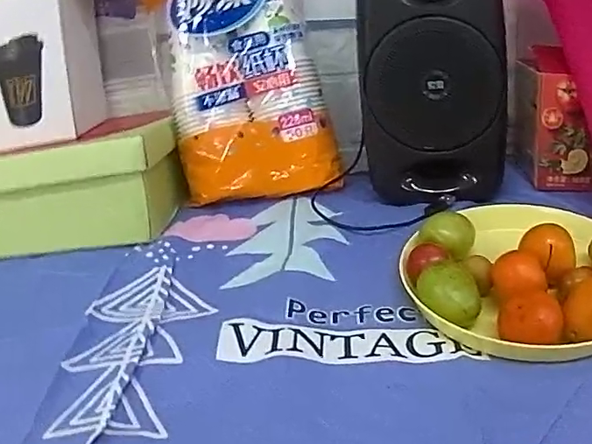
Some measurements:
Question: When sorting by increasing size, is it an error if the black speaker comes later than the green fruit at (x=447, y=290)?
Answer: no

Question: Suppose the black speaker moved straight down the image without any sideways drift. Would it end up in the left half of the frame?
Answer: no

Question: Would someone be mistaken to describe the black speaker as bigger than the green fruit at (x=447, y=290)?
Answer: no

